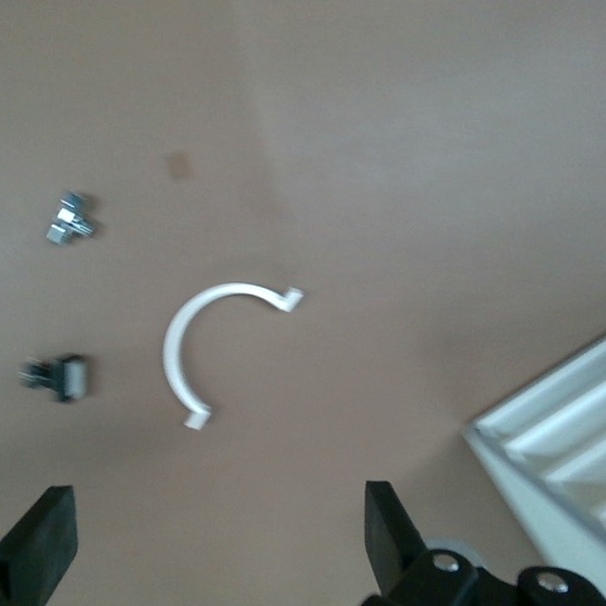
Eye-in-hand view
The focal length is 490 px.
the small metal fitting seen at (x=68, y=224) vertical misalignment, end effector frame ... 12.1cm up.
the small metal fitting seen at (x=68, y=224) forward separation from the jaw tips along the tool axis ... 37.9cm.
the white curved clip distance from viewpoint ... 54.2cm.
the white curved clip in-plane fingertip correction ... 4.8cm to the right, 3.6cm up.
the small metal fitting seen at (x=68, y=224) offset from gripper (L/R) ... 19.2cm to the left.
